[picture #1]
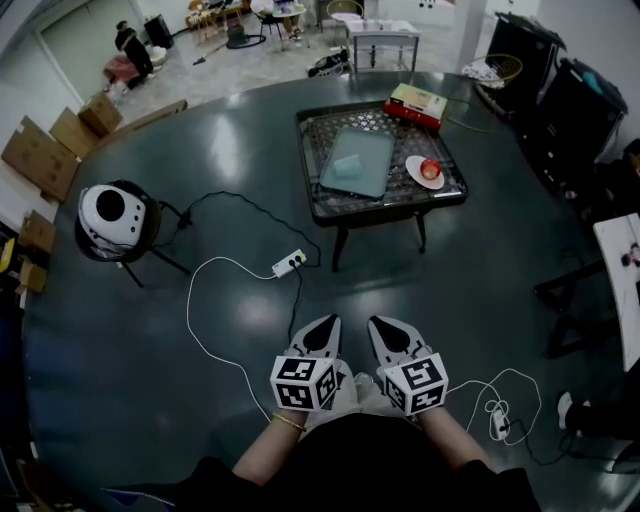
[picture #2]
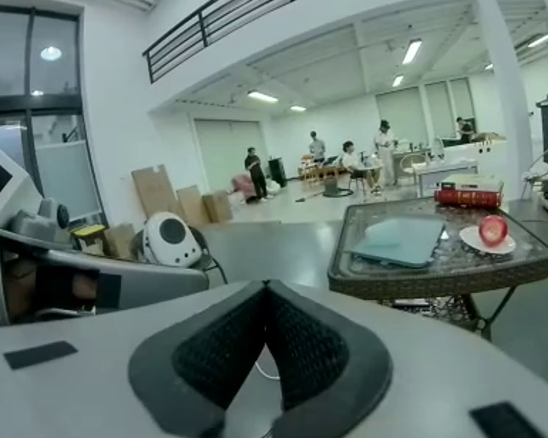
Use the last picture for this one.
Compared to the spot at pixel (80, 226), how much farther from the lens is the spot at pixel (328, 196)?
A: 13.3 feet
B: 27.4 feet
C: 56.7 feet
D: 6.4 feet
D: 6.4 feet
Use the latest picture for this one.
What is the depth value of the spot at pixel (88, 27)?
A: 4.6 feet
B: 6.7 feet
B: 6.7 feet
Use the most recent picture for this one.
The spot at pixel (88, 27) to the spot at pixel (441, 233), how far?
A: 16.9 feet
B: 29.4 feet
A: 16.9 feet
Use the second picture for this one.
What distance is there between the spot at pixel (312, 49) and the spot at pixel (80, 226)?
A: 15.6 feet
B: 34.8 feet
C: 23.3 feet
A: 15.6 feet
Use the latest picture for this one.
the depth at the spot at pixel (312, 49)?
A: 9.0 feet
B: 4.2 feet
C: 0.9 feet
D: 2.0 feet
A: 9.0 feet
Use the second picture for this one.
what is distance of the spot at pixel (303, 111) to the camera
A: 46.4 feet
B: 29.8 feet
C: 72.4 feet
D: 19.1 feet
D: 19.1 feet
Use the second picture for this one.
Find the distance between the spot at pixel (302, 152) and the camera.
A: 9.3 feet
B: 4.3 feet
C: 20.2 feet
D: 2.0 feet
C: 20.2 feet
